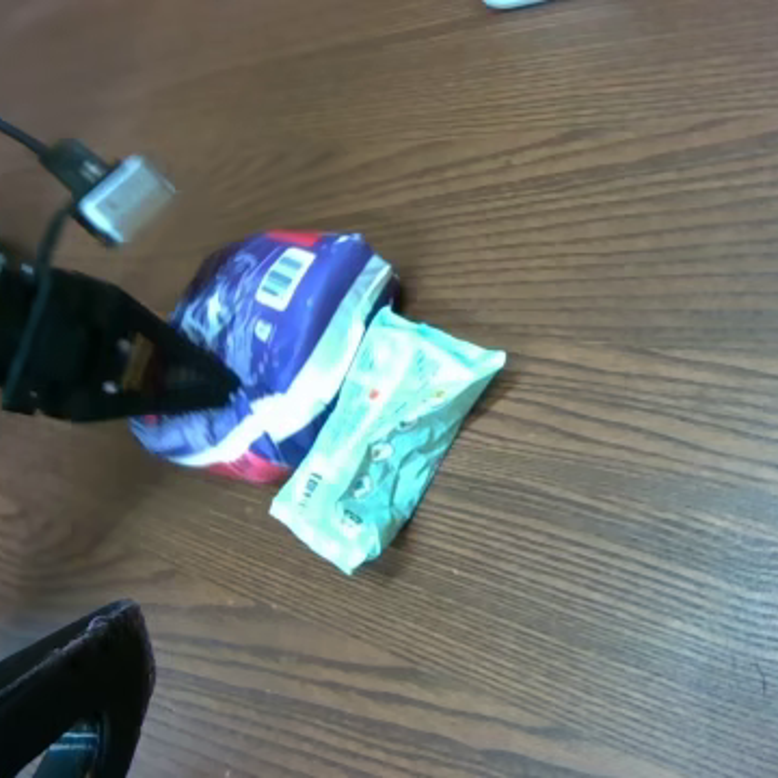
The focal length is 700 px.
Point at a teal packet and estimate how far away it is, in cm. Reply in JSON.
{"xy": [422, 374], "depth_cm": 33.0}
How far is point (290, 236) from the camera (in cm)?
37.1
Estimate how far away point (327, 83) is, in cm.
49.5
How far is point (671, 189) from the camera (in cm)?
33.4
